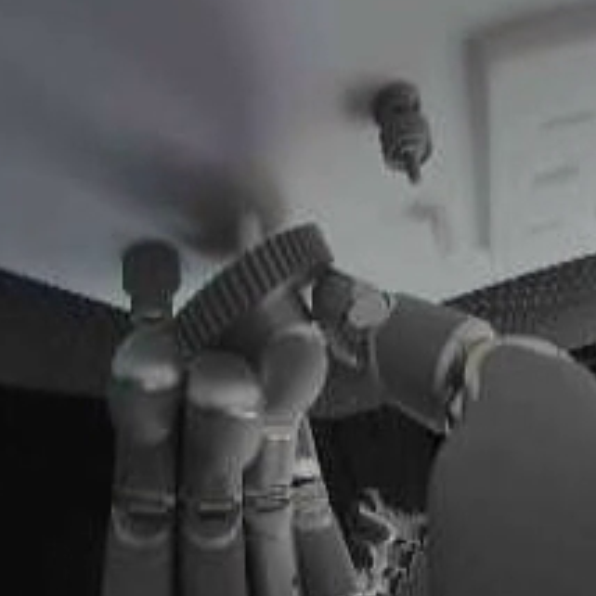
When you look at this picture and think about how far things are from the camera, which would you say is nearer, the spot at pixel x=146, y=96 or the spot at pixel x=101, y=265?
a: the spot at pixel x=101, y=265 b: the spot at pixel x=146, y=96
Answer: b
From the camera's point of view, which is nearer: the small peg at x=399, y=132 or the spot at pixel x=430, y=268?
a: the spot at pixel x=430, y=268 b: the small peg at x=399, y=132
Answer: b
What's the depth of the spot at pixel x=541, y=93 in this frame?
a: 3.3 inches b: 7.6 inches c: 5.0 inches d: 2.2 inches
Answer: a
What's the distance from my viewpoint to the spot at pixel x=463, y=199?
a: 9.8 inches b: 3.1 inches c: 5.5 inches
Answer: c
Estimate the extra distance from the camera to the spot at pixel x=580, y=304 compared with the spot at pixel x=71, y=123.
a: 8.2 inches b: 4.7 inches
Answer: a
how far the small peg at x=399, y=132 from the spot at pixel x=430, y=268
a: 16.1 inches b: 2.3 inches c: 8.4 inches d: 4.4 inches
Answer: d
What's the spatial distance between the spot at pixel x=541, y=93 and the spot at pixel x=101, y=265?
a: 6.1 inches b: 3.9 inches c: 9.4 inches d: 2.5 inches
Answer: a
